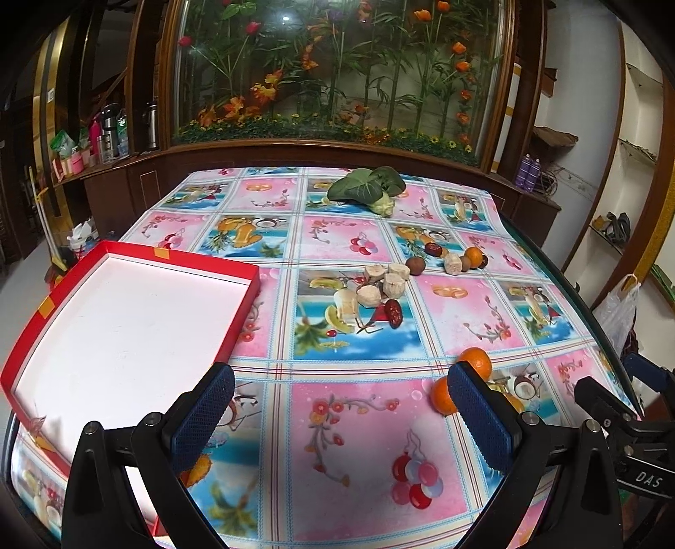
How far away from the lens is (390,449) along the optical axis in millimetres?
174

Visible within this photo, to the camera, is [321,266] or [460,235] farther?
[460,235]

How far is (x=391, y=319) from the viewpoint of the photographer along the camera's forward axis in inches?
10.94

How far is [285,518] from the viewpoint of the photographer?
0.12 metres

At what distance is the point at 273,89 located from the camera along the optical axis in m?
0.89

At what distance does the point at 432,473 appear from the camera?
15.9 cm

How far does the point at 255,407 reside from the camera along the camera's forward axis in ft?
0.62

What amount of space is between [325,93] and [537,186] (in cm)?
121.1

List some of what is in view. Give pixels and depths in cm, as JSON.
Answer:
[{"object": "red date", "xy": [395, 312], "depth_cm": 28.3}, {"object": "red tray", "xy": [236, 314], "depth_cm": 23.5}, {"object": "leafy green vegetable", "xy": [367, 189], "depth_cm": 46.2}]

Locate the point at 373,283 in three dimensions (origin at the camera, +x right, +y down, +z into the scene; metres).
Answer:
(0.041, -0.012, 0.329)

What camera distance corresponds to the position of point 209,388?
8.2cm

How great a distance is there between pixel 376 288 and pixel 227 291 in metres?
0.17

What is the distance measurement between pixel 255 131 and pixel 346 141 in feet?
1.43

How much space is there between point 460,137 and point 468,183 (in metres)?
0.25

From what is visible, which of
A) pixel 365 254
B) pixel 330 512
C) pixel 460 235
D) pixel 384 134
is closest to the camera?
pixel 330 512

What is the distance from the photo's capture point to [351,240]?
1.312ft

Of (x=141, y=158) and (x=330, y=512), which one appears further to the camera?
(x=141, y=158)

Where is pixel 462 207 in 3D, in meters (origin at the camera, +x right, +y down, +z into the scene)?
(0.287, -0.202, 0.558)
